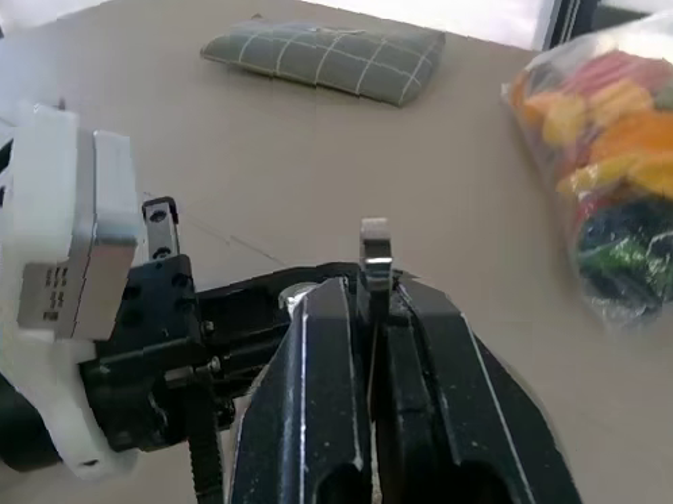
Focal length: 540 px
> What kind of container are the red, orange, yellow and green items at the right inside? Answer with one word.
Bag
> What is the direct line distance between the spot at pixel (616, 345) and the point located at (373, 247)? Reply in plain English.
The direct distance between the spot at pixel (616, 345) and the point located at (373, 247) works out to 24.1 centimetres.
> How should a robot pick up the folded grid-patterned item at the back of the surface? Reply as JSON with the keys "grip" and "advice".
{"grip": "gentle", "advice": "Close the jaws around an edge and lift slowly so it keeps its folded shape."}
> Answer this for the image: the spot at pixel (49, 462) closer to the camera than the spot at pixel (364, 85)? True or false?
true
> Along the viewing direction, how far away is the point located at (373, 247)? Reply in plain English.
The z-distance from the camera to the point located at (373, 247) is 7.5 centimetres.
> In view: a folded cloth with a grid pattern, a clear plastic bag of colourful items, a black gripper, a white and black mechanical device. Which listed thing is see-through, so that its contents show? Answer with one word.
Bag
